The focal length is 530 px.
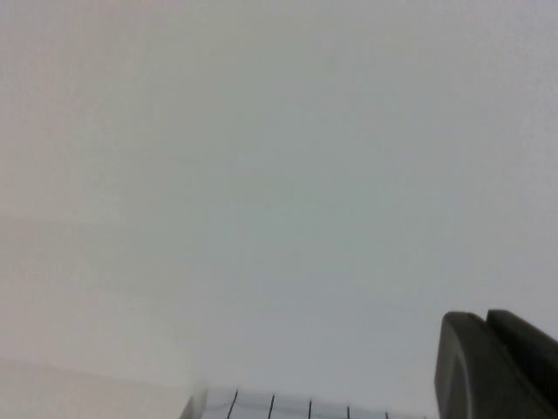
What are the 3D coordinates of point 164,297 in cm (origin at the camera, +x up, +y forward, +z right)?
(-8.3, 53.2, -11.7)

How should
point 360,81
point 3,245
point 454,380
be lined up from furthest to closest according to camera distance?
point 3,245 > point 360,81 > point 454,380

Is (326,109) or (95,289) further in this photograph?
(95,289)

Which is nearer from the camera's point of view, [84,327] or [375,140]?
[375,140]

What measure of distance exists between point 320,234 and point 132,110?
20.6 cm

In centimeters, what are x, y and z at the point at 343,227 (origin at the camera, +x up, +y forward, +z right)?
(-1.2, 49.5, 5.8)

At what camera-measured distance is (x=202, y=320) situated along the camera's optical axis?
536 millimetres

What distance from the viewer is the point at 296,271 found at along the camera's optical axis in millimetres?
513

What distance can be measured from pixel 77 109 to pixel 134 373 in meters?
0.274

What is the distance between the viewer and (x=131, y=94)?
0.474 meters

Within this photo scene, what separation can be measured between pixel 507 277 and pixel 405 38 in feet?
0.782

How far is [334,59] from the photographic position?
1.475 feet

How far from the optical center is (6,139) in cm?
49.7

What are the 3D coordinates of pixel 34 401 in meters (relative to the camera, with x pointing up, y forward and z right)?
(-0.185, 0.527, -0.243)

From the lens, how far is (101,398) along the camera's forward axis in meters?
0.548

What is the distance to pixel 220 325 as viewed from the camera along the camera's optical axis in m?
0.536

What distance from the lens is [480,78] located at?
1.464ft

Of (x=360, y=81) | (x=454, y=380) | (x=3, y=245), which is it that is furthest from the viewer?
(x=3, y=245)

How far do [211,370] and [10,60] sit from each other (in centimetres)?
35.0

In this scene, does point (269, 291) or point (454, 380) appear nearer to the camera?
point (454, 380)

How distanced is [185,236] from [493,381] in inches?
17.57

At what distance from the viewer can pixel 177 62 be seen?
0.461m

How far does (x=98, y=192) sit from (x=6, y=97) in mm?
116
